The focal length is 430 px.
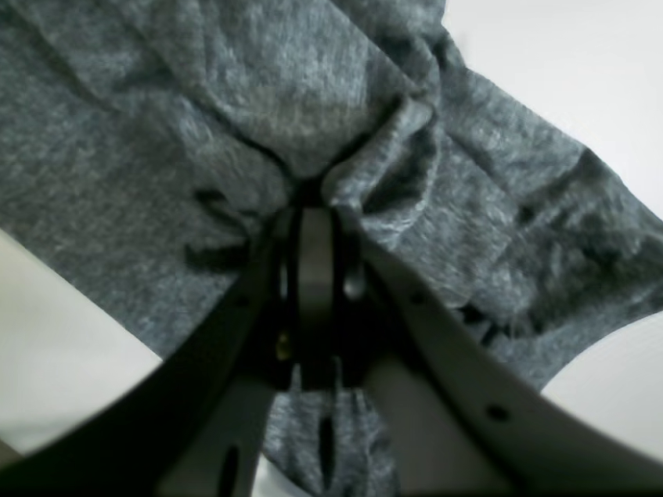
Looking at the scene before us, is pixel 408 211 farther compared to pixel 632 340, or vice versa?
pixel 632 340

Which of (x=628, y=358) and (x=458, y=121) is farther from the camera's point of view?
(x=628, y=358)

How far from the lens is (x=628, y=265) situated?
176mm

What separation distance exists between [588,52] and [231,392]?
200 mm

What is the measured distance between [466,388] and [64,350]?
187mm

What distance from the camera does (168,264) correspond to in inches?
6.34

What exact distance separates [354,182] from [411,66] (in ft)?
0.163

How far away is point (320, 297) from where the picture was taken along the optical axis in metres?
0.092

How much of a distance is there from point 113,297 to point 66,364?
5.5cm

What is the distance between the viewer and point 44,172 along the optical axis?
0.500 feet

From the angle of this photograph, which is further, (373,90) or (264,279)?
(373,90)

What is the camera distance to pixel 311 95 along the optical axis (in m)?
0.148

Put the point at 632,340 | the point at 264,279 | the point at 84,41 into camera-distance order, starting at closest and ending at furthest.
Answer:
the point at 264,279 → the point at 84,41 → the point at 632,340

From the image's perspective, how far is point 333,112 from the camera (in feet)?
0.493

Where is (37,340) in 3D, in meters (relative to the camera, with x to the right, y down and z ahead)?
(-0.128, 0.040, 0.185)

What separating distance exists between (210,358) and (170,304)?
10.6 centimetres

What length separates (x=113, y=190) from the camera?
0.157 meters

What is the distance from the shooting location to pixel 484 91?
166 millimetres

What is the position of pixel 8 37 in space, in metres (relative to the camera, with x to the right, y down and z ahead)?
(-0.110, -0.072, 0.143)

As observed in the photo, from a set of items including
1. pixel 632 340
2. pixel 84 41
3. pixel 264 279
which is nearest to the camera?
pixel 264 279

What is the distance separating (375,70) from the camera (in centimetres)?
15.2

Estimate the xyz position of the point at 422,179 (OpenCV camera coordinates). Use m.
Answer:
(0.033, -0.025, 0.157)

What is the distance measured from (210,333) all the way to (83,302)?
127mm
